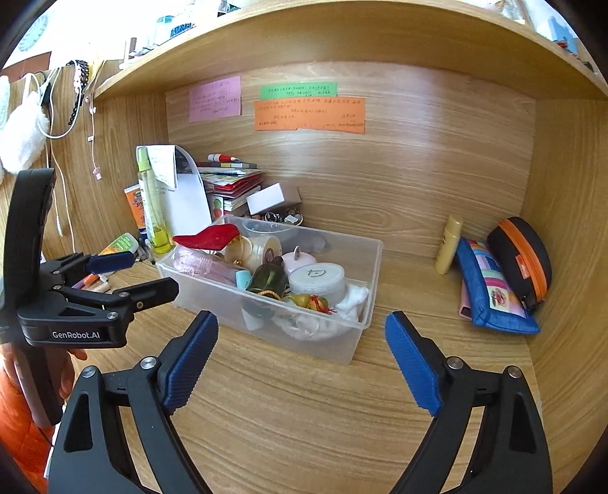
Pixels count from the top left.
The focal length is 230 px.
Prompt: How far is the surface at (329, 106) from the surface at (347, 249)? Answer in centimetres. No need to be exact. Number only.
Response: 24

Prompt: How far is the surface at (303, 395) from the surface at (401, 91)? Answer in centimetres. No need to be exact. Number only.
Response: 43

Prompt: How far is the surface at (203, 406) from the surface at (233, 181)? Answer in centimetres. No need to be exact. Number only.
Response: 32

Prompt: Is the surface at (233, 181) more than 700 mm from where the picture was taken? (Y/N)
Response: N

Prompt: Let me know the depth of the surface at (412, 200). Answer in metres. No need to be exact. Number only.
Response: 0.37

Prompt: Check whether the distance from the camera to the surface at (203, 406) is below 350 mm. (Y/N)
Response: Y

